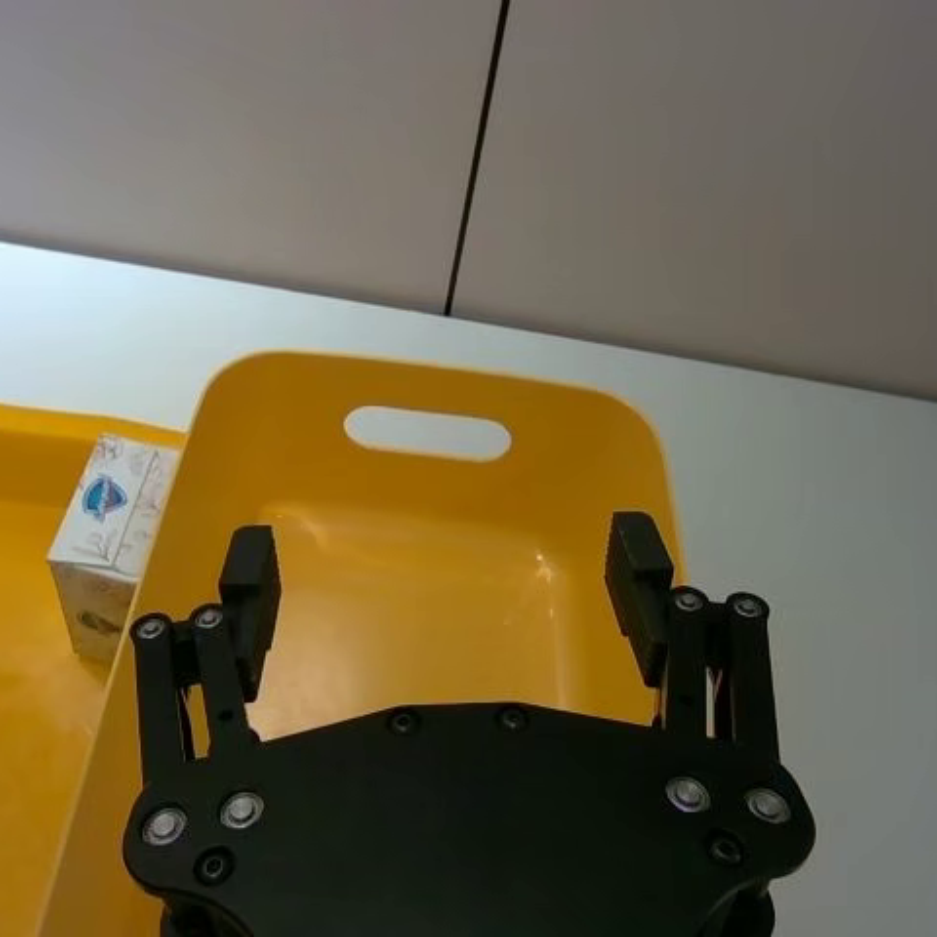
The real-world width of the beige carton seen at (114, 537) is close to 3.4 cm.
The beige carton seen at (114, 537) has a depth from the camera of 28.7 cm.
